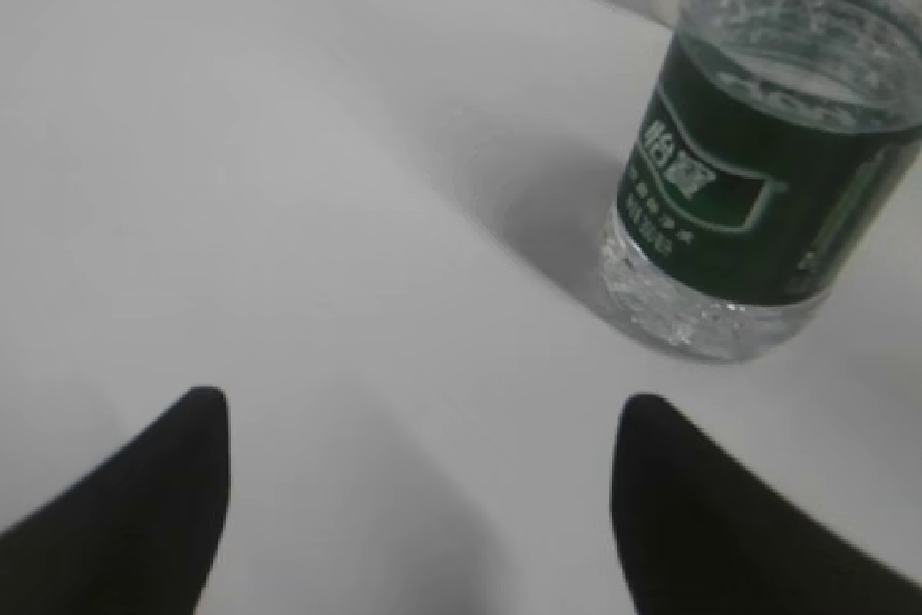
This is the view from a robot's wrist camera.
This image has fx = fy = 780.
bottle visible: yes
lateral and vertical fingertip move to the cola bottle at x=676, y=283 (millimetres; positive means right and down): not visible
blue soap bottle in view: no
